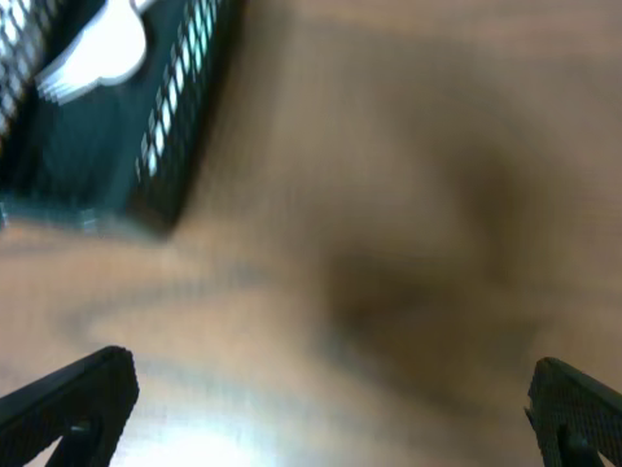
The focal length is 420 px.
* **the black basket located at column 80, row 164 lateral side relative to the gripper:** left
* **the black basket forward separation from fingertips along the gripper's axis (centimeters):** 16.7
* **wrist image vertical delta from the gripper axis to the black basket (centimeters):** 0.5 up
